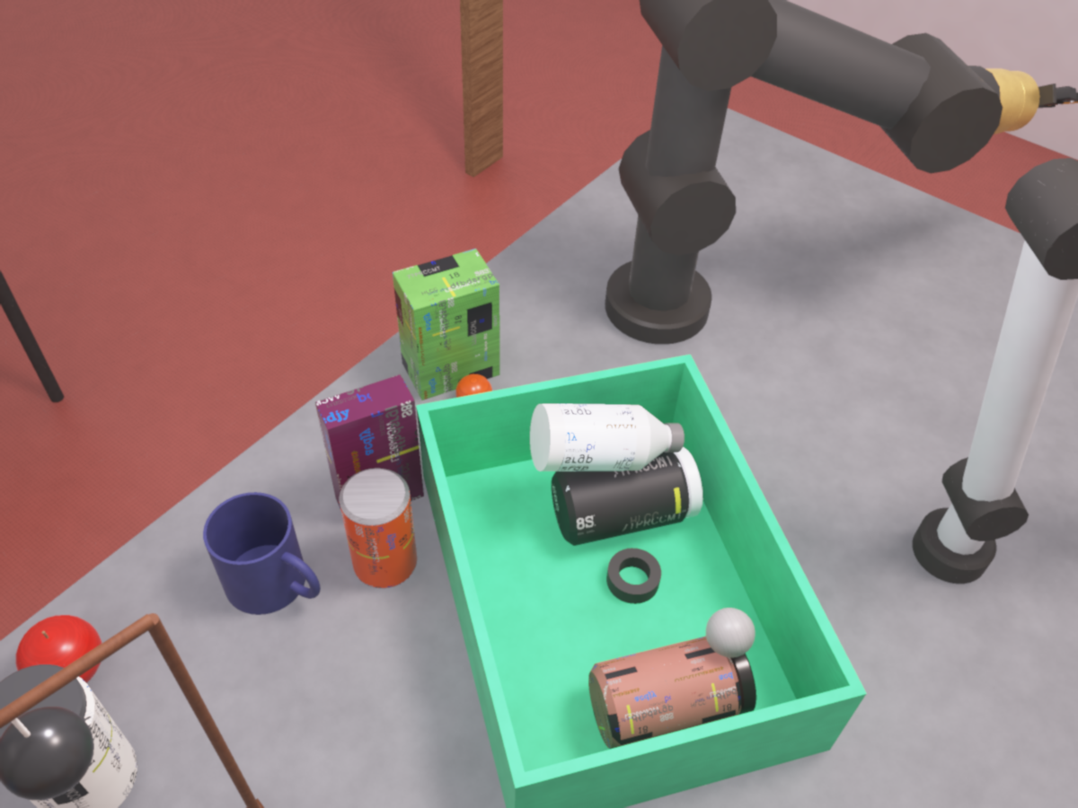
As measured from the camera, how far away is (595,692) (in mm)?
886

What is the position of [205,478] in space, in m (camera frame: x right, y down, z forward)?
(-0.676, 0.150, 1.997)

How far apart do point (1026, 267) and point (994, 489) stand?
0.895 ft

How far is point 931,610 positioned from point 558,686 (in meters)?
0.392

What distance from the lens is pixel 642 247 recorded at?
1.177 metres

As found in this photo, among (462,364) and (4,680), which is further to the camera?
(462,364)

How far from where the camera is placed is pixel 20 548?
1876 mm

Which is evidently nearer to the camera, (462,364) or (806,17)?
(806,17)

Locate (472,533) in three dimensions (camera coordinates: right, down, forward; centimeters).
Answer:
(-7.0, 13.8, 104.5)

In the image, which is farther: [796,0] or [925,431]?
[796,0]

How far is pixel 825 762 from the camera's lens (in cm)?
89.8

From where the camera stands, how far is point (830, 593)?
1.013m

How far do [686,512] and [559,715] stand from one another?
24.4 centimetres

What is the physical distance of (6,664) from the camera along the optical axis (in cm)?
93.6

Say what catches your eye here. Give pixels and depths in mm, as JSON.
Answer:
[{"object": "bottle", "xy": [599, 437], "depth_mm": 946}, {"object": "can", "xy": [379, 527], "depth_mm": 915}]

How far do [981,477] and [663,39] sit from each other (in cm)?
51.9

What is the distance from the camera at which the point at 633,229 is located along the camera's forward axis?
4.559ft

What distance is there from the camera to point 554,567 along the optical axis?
102.0 centimetres
